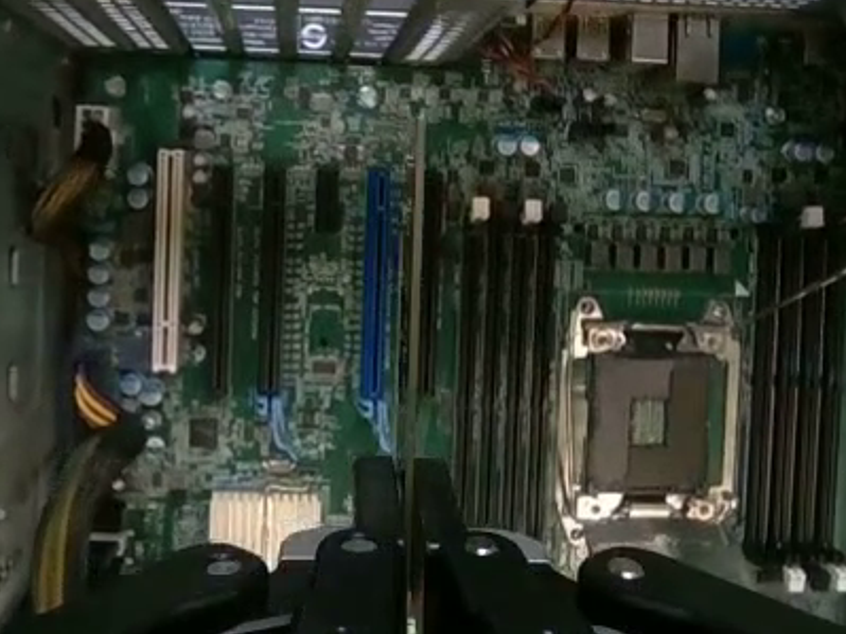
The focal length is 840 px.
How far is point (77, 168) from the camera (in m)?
0.264
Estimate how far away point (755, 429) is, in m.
0.346
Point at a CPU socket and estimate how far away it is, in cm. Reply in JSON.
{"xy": [651, 389], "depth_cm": 34.3}
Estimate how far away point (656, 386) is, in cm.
34.4
